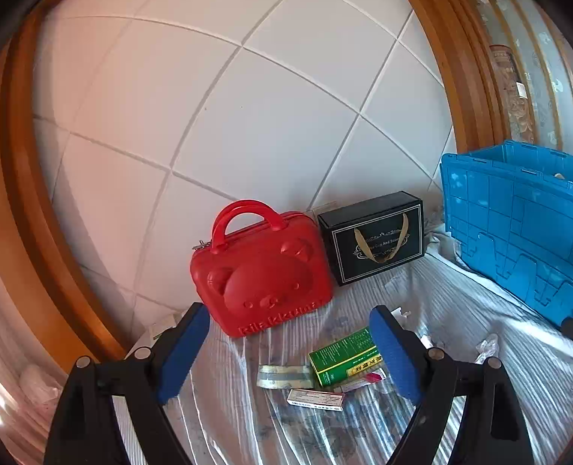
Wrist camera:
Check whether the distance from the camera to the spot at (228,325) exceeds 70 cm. no
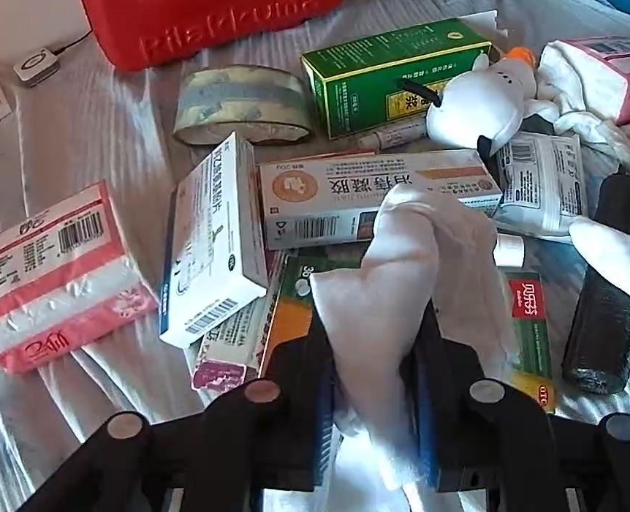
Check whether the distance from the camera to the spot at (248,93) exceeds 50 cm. no
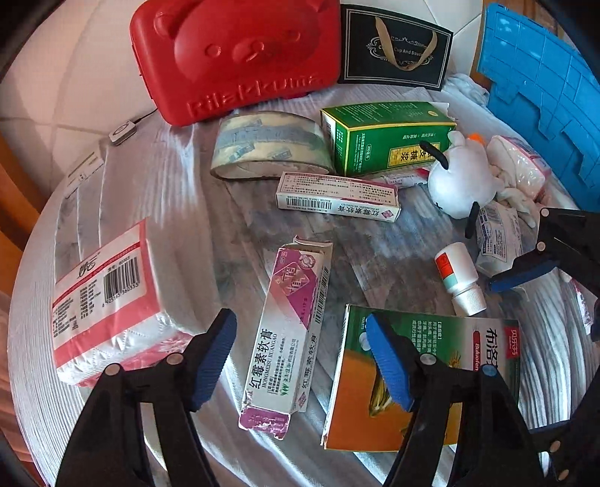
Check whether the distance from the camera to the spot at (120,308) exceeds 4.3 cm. yes
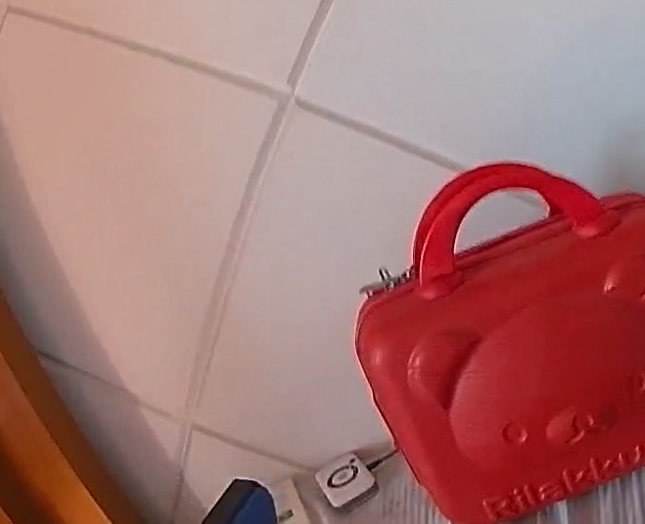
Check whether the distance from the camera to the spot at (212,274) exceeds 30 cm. yes
